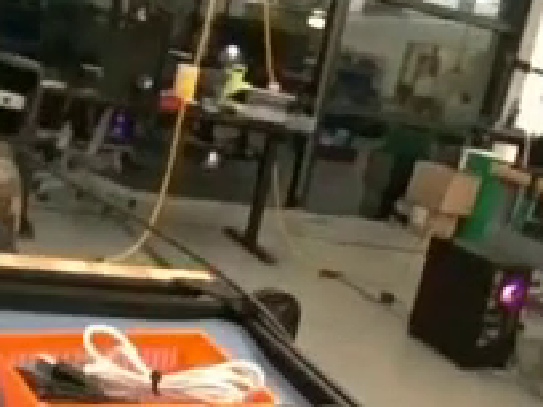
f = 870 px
Along the camera's viewing axis, point (x=278, y=264) is 4.38 m out.
The distance between the lens and point (x=381, y=339) is 3.58 m.
The depth of point (x=392, y=216) is 5.50 m.
The distance from the camera to point (x=291, y=123) is 4.26 m.
The distance of point (x=278, y=264) from point (x=389, y=206) is about 1.32 m.
